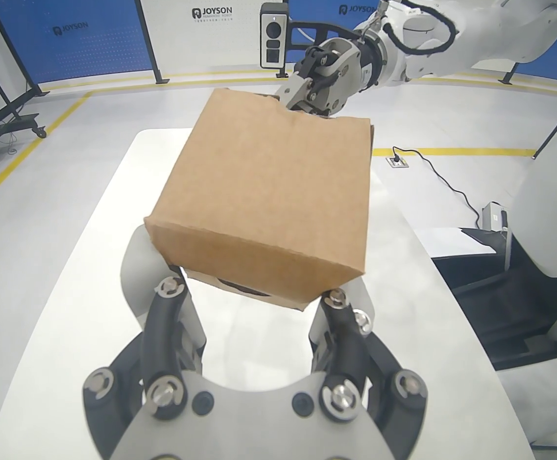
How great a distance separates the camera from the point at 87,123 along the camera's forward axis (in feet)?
6.49

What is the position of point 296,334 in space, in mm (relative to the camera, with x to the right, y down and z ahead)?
(24, 136, 303)

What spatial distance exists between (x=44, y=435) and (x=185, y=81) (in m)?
3.28

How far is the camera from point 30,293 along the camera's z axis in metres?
0.89

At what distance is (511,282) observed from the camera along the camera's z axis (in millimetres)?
641

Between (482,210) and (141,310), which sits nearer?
(141,310)

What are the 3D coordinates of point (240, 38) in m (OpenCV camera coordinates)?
(-0.406, -2.101, 2.524)

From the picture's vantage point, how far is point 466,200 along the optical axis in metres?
1.51

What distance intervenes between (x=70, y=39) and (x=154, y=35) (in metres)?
0.94

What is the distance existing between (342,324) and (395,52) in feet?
1.10

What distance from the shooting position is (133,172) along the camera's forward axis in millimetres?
498

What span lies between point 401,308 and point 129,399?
1.185ft

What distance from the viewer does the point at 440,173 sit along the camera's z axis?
5.537 ft

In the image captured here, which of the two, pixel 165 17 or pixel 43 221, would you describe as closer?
pixel 43 221

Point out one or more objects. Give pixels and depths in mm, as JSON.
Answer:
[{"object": "tabletop", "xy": [77, 270], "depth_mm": 324}]

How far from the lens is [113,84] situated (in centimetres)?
262.3

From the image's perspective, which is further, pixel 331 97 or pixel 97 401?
pixel 331 97

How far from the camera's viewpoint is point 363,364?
0.242 ft
